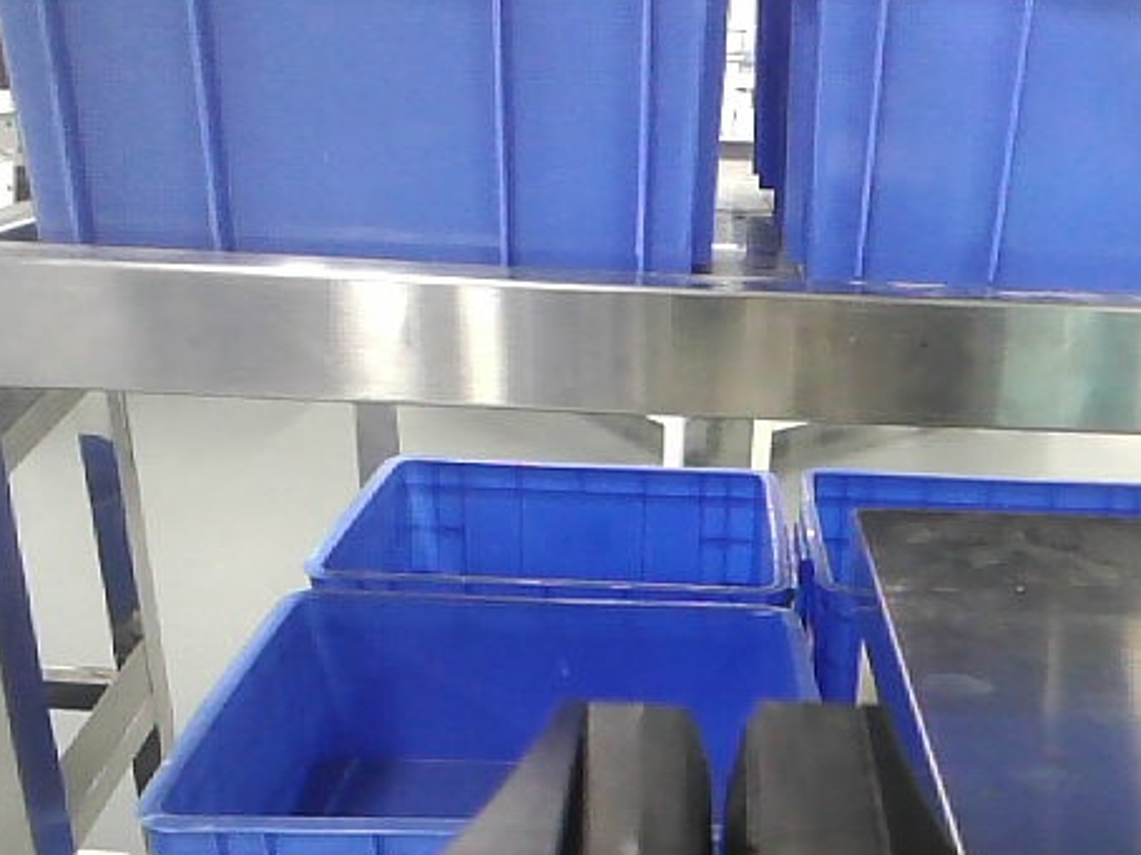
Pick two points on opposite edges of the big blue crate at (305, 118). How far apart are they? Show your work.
True size ~ 32.0 cm
Endpoints: (21, 118), (717, 118)
Apparent size = 717 - 21 = 696 px
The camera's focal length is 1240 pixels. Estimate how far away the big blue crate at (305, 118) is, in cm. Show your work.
Depth = focal length * true size / apparent size = 1240 * 32.0 / 696 = 57.0 cm
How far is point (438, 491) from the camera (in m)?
1.330
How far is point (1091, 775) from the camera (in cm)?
39.6
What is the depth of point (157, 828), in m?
0.747
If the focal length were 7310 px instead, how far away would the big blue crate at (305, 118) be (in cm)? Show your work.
Depth = focal length * true size / apparent size = 7310 * 32.0 / 696 = 336.1 cm
